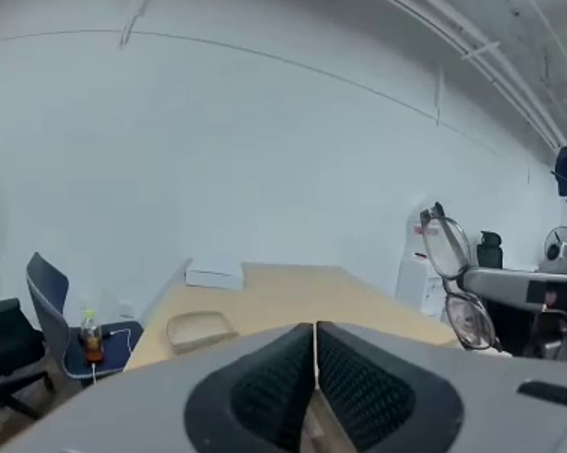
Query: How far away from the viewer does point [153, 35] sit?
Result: Close to 1.12 meters.
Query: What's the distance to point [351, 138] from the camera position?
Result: About 1.54 meters.
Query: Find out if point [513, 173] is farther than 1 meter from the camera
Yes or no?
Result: Yes.
